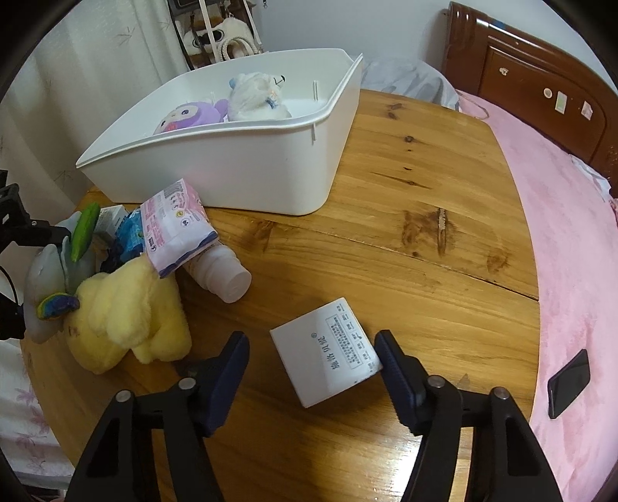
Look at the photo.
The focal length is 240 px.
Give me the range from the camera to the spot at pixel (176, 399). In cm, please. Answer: roughly 6.1 centimeters
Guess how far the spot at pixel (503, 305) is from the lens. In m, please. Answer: roughly 0.132 meters
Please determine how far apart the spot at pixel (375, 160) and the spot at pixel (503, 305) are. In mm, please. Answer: roughly 170 millimeters
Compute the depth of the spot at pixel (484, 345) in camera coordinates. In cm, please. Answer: roughly 12.2 centimeters
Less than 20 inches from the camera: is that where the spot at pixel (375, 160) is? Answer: yes
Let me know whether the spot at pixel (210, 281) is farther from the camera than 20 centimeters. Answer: no
